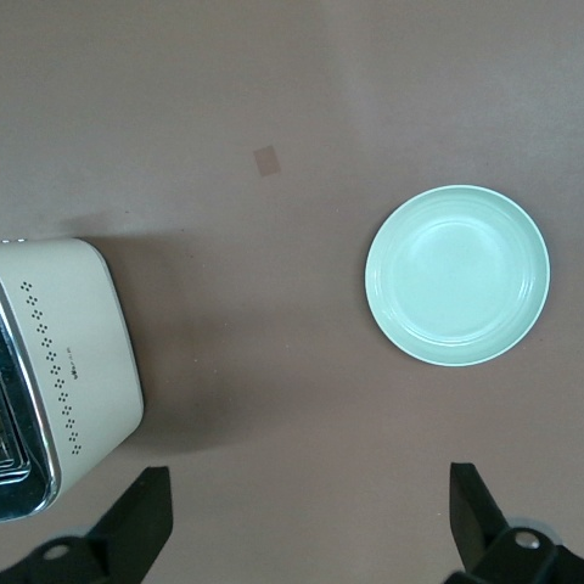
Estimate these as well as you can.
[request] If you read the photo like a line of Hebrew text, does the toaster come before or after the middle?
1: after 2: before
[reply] 1
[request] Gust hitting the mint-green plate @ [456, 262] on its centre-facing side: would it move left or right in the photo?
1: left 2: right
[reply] 2
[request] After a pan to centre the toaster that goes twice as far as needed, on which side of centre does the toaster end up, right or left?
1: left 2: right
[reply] 2
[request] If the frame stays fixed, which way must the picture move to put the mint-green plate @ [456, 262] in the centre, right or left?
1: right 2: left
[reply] 2
